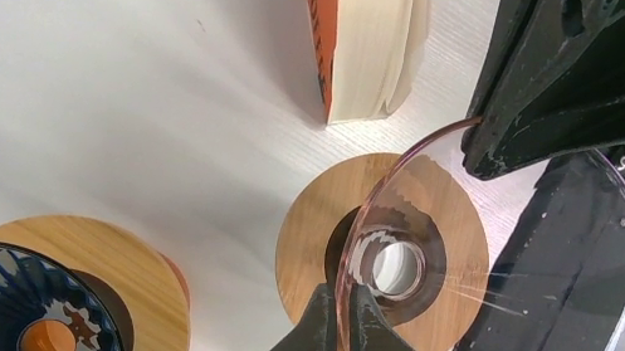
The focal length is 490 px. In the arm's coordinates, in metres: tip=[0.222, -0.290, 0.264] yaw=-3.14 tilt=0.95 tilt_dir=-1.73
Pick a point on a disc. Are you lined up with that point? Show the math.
Disc: pixel (94, 248)
Spot straight below the gripper: (303, 281)
Gap right in the picture ≈ -0.102 m
Gap up in the picture ≈ 0.018 m
Picture right, in the arm's axes = (cos(yaw), sin(yaw)) = (cos(-3.14), sin(-3.14)) = (-1.000, -0.002)
Picture up, in the arm's axes = (-sin(yaw), cos(yaw)) = (0.002, -1.000)
Move = gap right × picture right + gap up × picture up = -0.102 × (-1.000, -0.002) + 0.018 × (0.002, -1.000) = (0.102, -0.018) m
Target = tip + move = (0.222, -0.290) + (0.102, -0.018) = (0.324, -0.308) m
Distance to move = √(0.102² + (-0.018)²) = 0.104 m
Lined up (within 0.02 m)? 0.104 ≥ 0.02, so no
